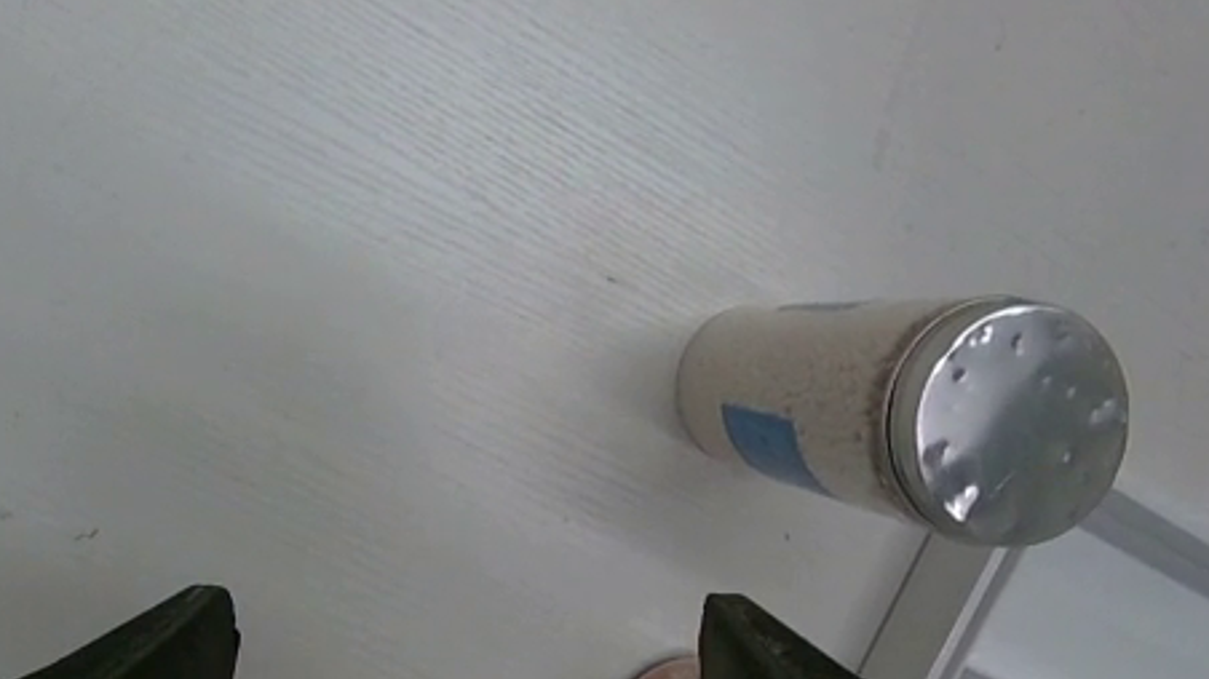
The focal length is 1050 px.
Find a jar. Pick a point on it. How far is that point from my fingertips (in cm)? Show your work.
Where the fingertips would meet: at (460, 615), depth ~ 14.9 cm
Jar: at (961, 418), depth ~ 23.7 cm
Forward = object depth - fingertip depth = 23.7 - 14.9 = 8.8 cm
Right of the fingertips ~ 11.0 cm
Down from the fingertips ~ -3.5 cm
Distance = sqrt(forward**2 + right**2 + down**2) = sqrt(8.8**2 + 11.0**2 + (-3.5)**2) = 14.5 cm
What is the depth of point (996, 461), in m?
0.240
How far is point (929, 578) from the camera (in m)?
0.397
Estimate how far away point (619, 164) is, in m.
0.362
